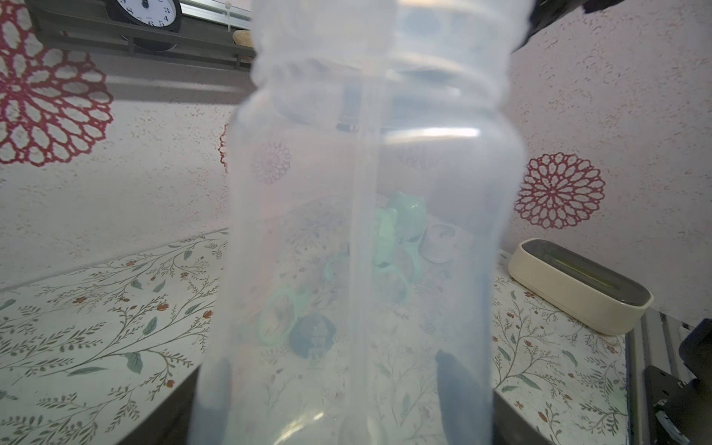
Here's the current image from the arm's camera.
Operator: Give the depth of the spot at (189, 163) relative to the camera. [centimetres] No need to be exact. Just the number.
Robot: 54
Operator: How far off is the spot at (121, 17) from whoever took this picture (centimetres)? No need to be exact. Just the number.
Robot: 32
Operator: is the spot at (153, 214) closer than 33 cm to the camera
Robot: No
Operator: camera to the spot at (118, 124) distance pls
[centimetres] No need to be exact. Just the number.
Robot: 44
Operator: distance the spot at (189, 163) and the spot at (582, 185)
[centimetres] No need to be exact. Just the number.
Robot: 85
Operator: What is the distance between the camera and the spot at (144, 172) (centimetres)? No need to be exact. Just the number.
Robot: 49
